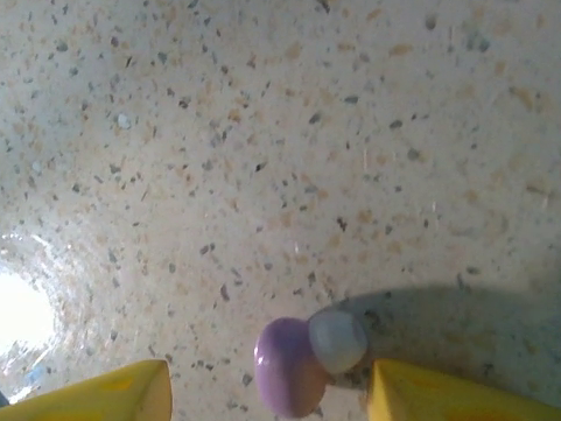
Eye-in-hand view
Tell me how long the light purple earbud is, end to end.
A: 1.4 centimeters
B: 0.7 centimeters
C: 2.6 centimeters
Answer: C
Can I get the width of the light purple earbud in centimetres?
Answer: 1.7 centimeters
